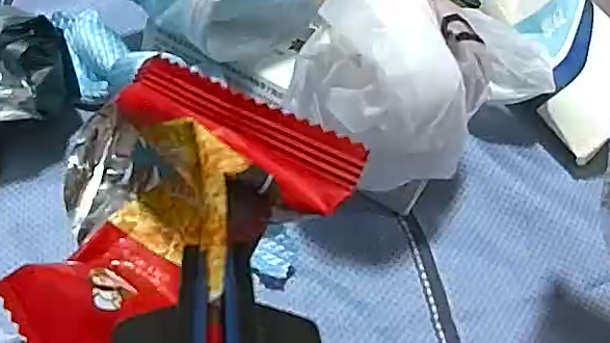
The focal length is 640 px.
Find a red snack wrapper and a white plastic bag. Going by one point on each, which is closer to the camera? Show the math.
Red snack wrapper: at (206, 154), depth ≈ 11.8 cm
White plastic bag: at (382, 81), depth ≈ 17.8 cm
Depths: 11.8 < 17.8
Answer: red snack wrapper
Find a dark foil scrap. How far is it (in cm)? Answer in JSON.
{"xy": [3, 81], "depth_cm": 22.0}
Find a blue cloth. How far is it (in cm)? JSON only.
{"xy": [497, 310], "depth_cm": 20.1}
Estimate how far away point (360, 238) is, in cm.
22.4
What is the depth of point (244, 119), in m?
0.13
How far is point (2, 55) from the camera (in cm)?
22.1
